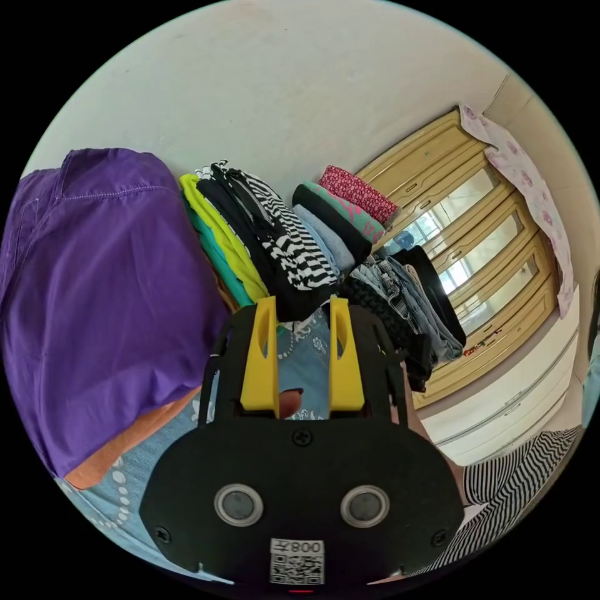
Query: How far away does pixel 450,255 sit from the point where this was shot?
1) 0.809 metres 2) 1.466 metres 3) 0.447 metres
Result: 1) 0.809 metres
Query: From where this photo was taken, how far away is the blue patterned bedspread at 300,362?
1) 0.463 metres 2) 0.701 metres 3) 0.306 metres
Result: 3) 0.306 metres
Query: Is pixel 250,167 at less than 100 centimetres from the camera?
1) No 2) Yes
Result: 2) Yes
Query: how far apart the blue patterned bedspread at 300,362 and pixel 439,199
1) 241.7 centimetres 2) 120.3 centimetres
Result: 2) 120.3 centimetres
